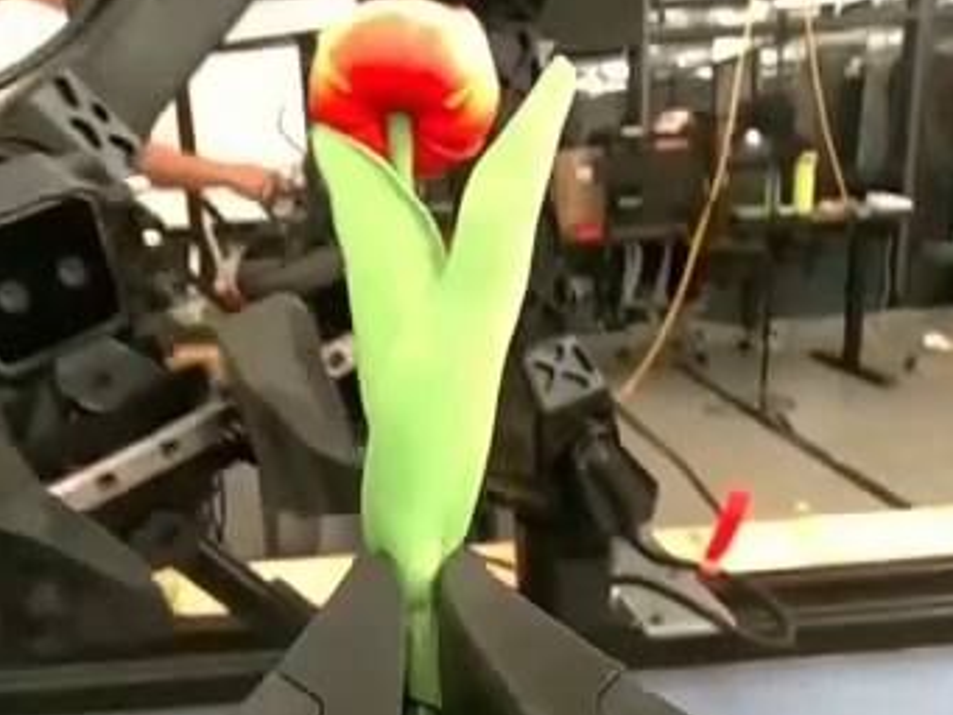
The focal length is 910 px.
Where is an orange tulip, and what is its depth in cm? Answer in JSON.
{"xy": [406, 82], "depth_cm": 15.7}
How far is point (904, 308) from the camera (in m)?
4.712
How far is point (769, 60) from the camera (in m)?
4.368
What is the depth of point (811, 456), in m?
3.232
